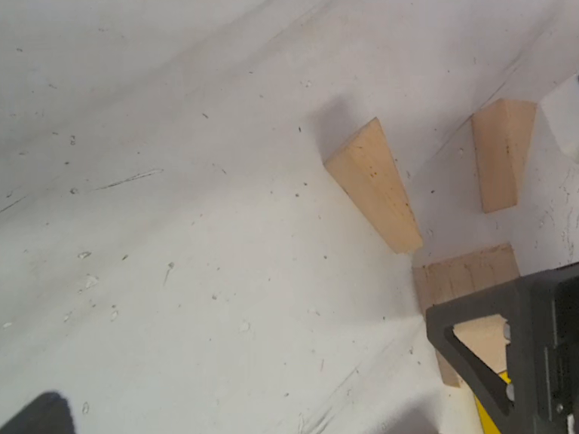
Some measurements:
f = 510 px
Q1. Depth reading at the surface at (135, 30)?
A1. 25.0 cm

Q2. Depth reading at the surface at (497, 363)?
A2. 25.1 cm

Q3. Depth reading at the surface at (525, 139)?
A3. 28.0 cm

